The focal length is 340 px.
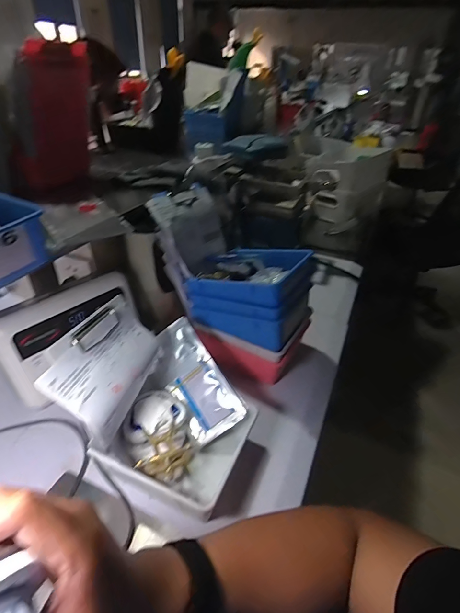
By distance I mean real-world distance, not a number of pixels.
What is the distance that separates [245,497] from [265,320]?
9.46 inches

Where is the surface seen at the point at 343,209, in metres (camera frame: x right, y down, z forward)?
(0.362, -0.311, 1.085)

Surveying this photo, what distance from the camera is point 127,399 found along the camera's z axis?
0.401m

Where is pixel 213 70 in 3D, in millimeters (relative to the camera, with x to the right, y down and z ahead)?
(-56, -824, 1185)

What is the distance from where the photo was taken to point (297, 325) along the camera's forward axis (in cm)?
57.1

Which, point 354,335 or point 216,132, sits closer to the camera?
point 216,132

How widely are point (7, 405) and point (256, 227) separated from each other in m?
0.623

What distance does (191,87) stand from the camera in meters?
1.245

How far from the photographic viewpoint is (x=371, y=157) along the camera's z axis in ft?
3.764

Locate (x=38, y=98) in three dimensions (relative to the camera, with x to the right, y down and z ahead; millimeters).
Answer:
(-310, -336, 550)

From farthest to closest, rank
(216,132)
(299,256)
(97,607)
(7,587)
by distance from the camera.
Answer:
(216,132) > (299,256) > (97,607) > (7,587)

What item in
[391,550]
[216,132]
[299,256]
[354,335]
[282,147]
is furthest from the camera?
[354,335]

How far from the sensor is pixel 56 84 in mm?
563

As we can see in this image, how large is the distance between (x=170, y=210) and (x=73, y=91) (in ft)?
0.949

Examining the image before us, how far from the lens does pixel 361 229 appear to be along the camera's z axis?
129.1 centimetres

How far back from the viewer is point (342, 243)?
1021mm

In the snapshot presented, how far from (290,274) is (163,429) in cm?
27.4

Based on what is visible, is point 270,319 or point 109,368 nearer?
point 109,368

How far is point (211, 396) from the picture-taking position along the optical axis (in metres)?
0.486

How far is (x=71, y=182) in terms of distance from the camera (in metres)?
0.643

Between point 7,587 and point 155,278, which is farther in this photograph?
point 155,278

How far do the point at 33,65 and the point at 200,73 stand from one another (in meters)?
0.846

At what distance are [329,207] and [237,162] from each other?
42.8cm
